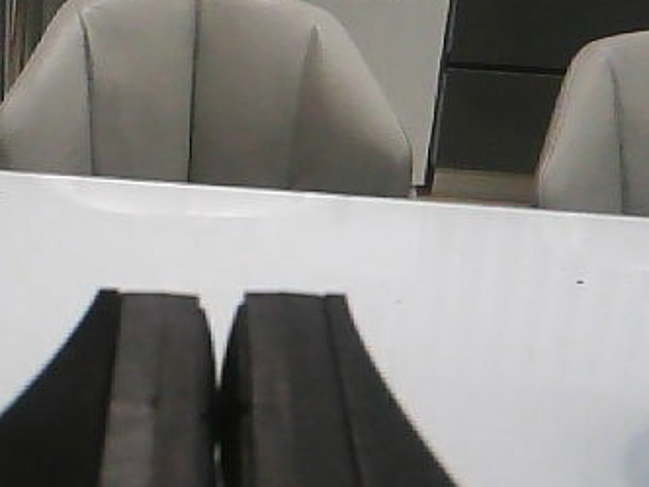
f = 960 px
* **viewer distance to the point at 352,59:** 116cm
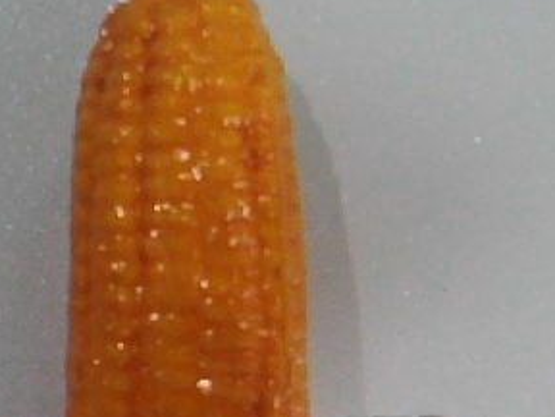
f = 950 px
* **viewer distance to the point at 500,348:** 18cm
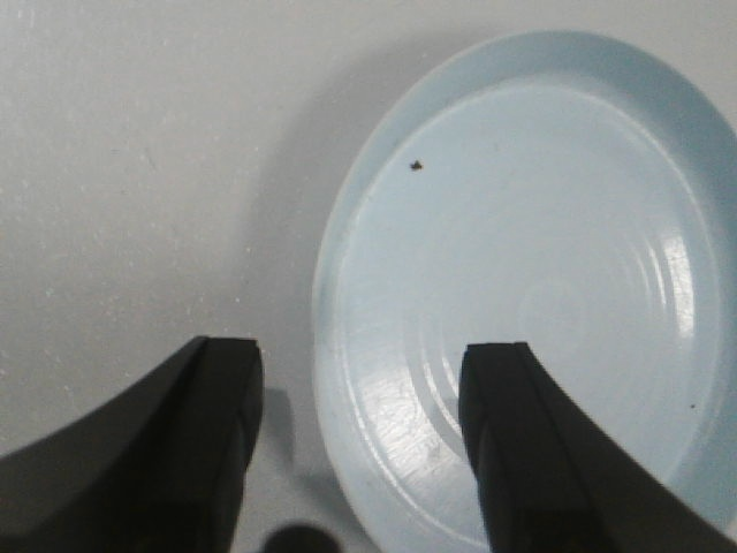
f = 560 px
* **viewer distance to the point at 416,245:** 18cm
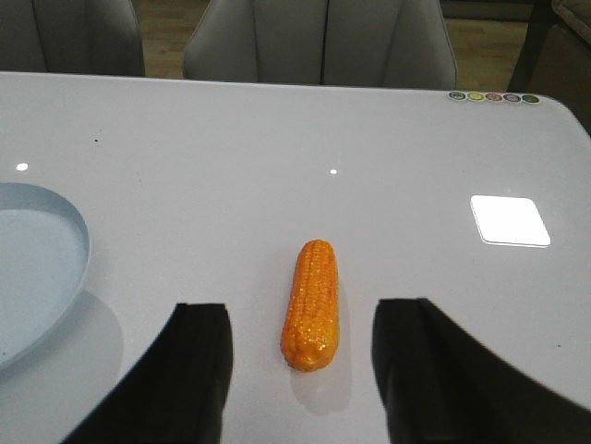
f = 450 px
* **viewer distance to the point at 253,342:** 39cm
